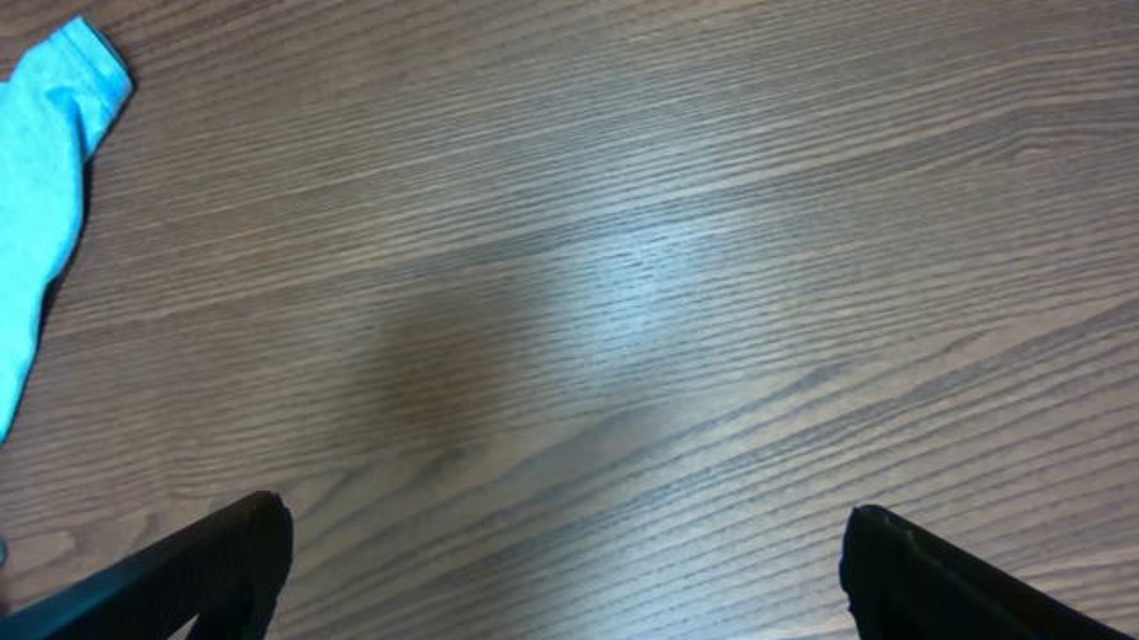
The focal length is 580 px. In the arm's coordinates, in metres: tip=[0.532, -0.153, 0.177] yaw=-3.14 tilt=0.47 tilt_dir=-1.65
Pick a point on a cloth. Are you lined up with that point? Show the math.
Cloth: at (64, 91)
Where the gripper would land: (553, 398)
Gap right in the image ≈ -0.216 m
Gap up in the image ≈ 0.133 m
Image right, in the arm's axes = (cos(yaw), sin(yaw)) = (cos(-3.14), sin(-3.14)) = (-1.000, -0.002)
Image up, in the arm's axes = (-sin(yaw), cos(yaw)) = (0.002, -1.000)
Move = gap right · image right + gap up · image up = -0.216 · (-1.000, -0.002) + 0.133 · (0.002, -1.000) = (0.216, -0.133) m
Target = tip + move = (0.532, -0.153) + (0.216, -0.133) = (0.748, -0.286) m
Distance to move = √(0.216² + (-0.133)²) = 0.254 m
Lined up (within 0.02 m)? 0.254 ≥ 0.02, so no
